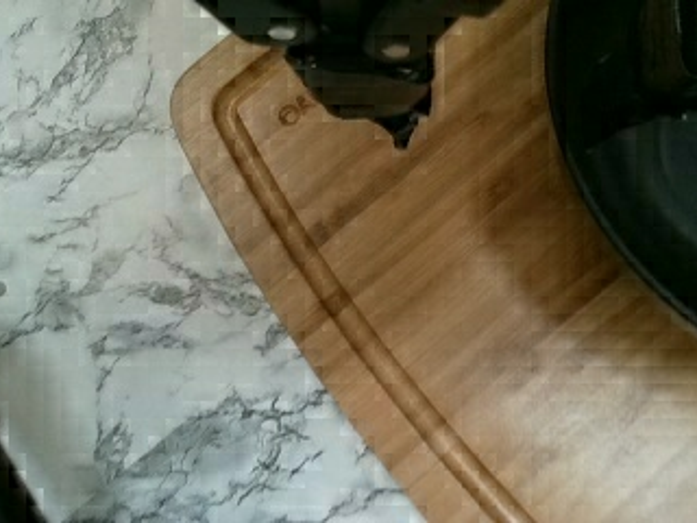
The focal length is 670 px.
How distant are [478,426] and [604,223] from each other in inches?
3.52

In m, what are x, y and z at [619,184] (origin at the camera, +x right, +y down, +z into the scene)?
(0.088, -0.025, 0.215)

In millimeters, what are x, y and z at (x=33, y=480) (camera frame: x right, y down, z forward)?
(-118, 82, 259)

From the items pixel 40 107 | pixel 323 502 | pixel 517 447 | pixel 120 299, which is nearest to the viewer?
pixel 517 447

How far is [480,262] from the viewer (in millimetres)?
227

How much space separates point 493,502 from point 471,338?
52 millimetres

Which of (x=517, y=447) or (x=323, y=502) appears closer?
(x=517, y=447)

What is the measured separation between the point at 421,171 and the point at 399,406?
0.082 m

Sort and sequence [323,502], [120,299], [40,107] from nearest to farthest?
1. [323,502]
2. [120,299]
3. [40,107]

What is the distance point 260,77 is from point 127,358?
11.8 centimetres

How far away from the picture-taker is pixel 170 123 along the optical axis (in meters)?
0.276

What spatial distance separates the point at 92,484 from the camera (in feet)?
0.835

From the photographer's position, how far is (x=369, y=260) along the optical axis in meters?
0.234

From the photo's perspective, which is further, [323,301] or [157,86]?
[157,86]

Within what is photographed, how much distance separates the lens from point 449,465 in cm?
21.8

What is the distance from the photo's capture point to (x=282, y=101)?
9.82 inches

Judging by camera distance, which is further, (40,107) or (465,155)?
(40,107)

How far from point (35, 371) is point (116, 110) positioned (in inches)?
4.29

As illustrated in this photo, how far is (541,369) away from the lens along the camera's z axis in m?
0.218

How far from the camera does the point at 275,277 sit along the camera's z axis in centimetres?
23.8

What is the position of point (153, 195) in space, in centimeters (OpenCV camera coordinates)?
(-7.8, -2.7, 27.2)

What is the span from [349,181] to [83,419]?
5.32 inches

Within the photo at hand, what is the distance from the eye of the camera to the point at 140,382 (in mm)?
259
